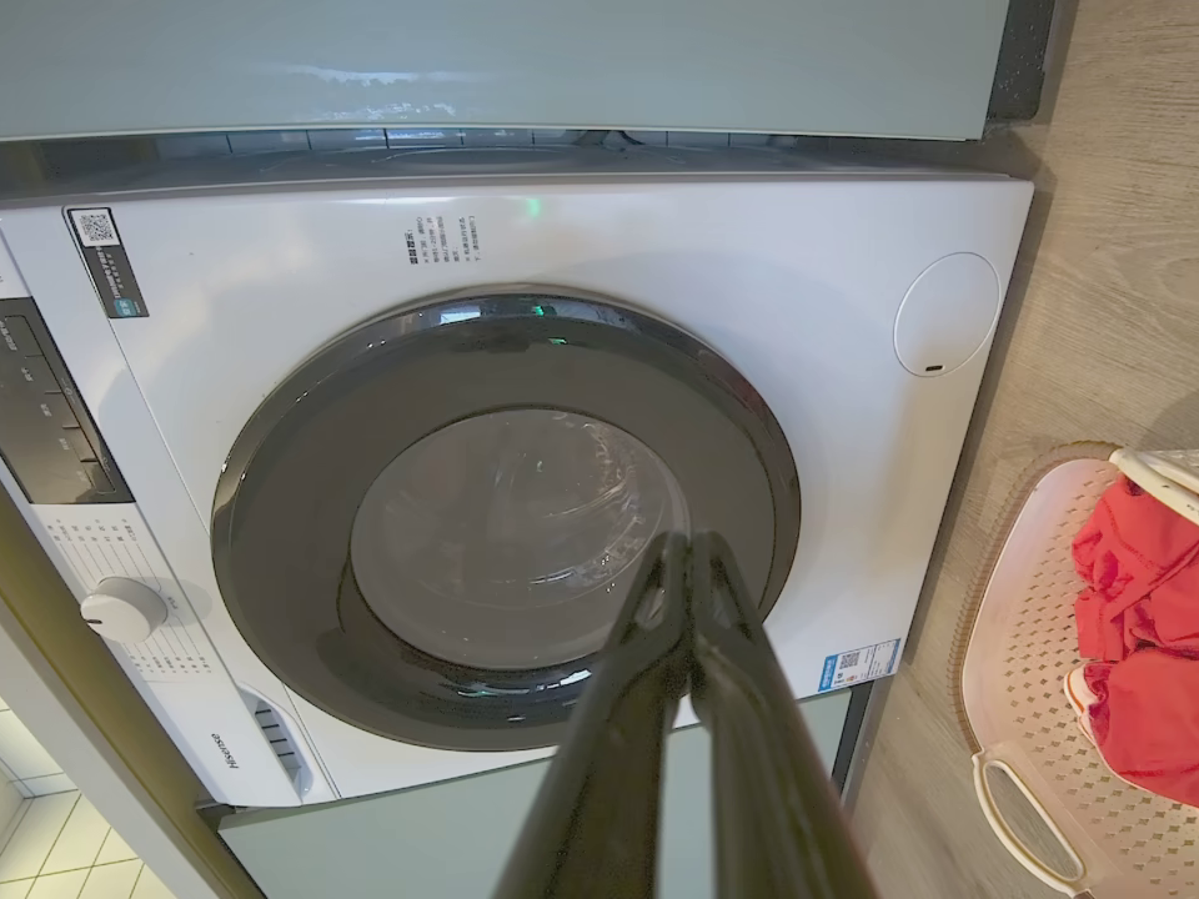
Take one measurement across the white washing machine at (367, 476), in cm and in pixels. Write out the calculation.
True size ≈ 80.4 cm
Endpoints: (13, 494), (960, 448)
Apparent size = √((960 − 13)² + (494 − 448)²) = 948 px
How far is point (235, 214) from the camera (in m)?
0.385
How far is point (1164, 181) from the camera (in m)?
0.442
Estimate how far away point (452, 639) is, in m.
0.603
